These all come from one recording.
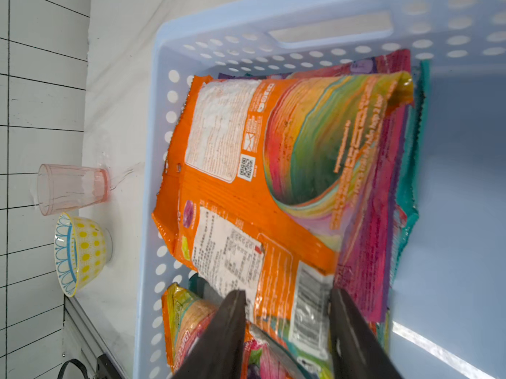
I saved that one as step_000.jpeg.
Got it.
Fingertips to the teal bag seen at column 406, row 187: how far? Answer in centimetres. It measures 8.8 centimeters.
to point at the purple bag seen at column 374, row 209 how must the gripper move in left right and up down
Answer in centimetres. That's 3.9 centimeters to the right and 2.0 centimeters up.
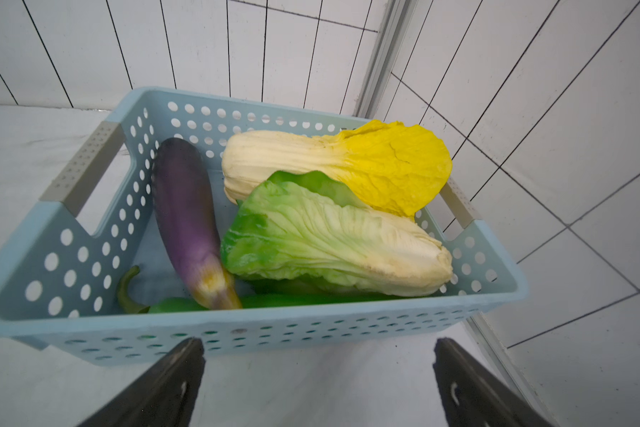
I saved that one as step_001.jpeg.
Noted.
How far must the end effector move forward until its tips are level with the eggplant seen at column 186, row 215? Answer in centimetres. 9.3 centimeters ahead.
